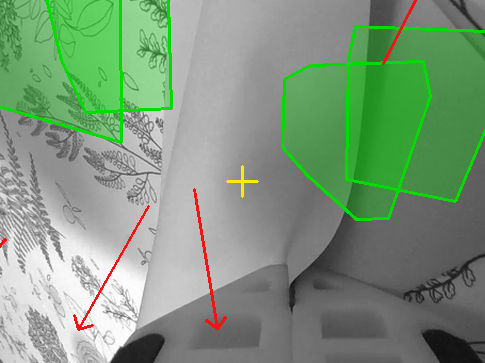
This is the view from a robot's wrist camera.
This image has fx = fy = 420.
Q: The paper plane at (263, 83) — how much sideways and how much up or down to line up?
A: left: 0.005 metres; up: 0.048 metres
